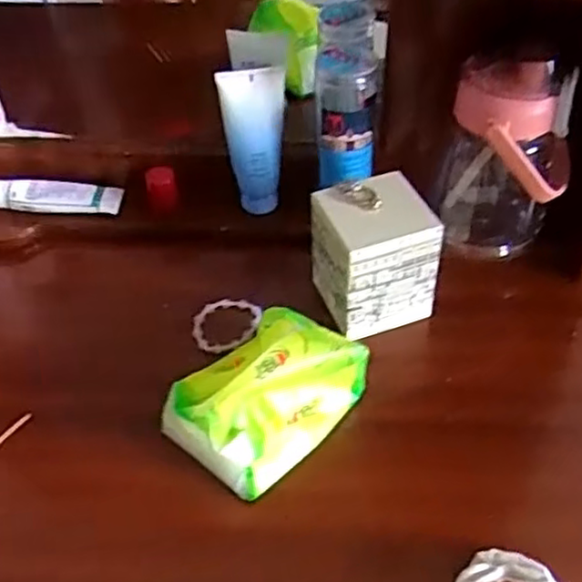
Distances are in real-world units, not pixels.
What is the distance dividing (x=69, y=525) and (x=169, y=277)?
0.251 metres

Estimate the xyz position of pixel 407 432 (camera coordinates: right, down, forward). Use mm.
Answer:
(91, 110, 539)

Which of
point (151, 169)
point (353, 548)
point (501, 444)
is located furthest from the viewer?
point (151, 169)

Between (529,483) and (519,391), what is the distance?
84 millimetres

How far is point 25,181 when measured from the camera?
68.3 centimetres

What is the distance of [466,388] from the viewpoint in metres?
0.565

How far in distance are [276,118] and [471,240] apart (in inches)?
8.32

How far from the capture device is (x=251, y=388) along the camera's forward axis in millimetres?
481

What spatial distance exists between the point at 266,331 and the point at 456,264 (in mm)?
225

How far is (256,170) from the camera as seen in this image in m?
0.645

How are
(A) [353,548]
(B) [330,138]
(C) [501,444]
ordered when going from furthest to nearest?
(B) [330,138] > (C) [501,444] > (A) [353,548]

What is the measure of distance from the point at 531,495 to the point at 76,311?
41.8 cm

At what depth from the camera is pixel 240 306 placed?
0.629 m

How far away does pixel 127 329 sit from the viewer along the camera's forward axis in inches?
24.40

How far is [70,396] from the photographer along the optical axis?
569 mm

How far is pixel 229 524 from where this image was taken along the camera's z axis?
0.492 meters

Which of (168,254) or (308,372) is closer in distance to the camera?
(308,372)

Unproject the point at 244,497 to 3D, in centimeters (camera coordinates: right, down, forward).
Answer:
(-3.3, 14.6, 49.2)

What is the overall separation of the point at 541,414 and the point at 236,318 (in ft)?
0.882

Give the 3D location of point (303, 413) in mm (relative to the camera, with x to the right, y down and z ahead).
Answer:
(10, 92, 519)

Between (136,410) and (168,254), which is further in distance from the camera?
(168,254)

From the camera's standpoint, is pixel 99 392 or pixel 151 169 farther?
pixel 151 169

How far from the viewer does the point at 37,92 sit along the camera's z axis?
113.0 centimetres
